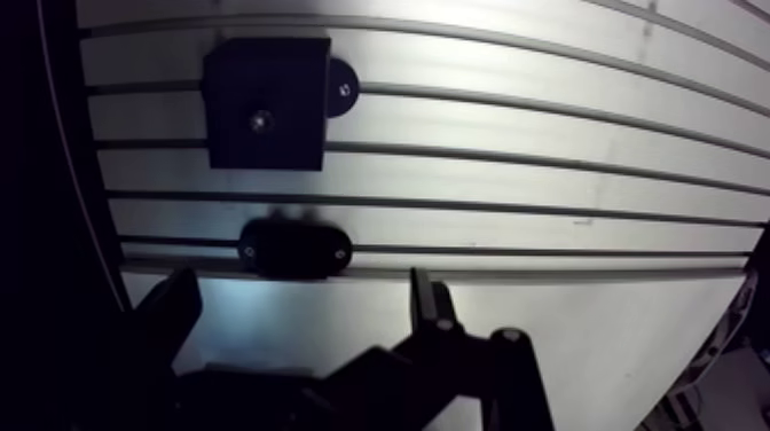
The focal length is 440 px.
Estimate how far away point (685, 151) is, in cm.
36.5
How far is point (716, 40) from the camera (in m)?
0.301
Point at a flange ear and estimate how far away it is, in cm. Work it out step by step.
Position in the image: (344, 83)
Opposite edges: (341, 115), (346, 62)
Span in the image = sqrt((346 - 341)**2 + (115 - 62)**2) = 53 px
Actual span ~ 3.9 cm
Distance = focal length * actual span / span in the image = 440 * 3.9 / 53 = 32.4 cm
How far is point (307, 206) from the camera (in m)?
0.374
